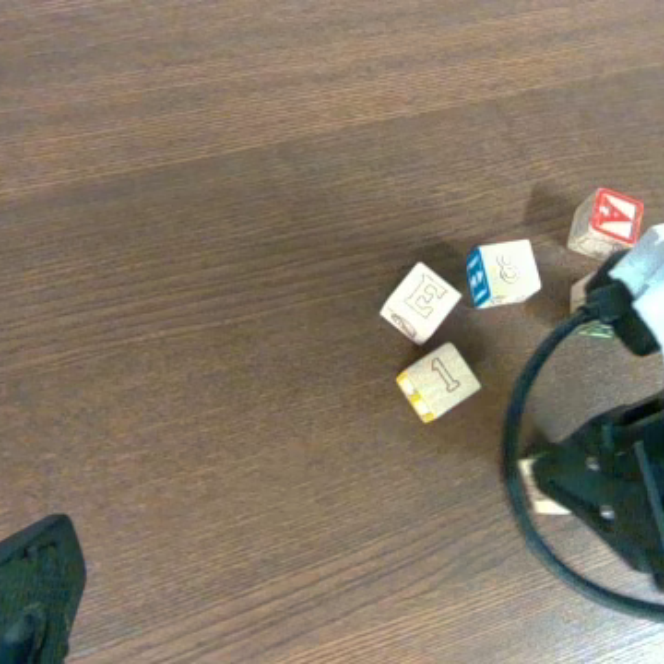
Q1. How far is it from the fingertips to the pale block at (438, 380)?
A1. Looks like 22 cm.

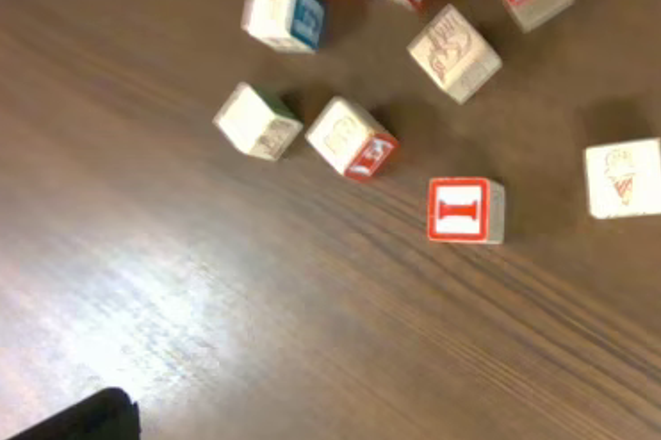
Q2. How far is it from the fingertips to the pale block at (451, 52)?
A2. Looks like 22 cm.

